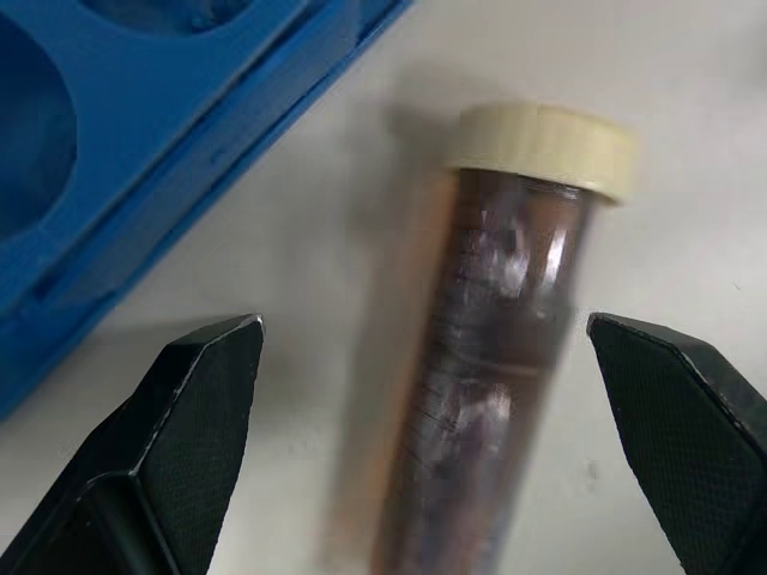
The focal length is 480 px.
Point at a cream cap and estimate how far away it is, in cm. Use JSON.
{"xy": [542, 147], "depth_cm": 8.6}
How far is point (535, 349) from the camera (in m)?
0.093
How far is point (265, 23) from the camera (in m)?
0.065
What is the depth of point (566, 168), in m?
0.086
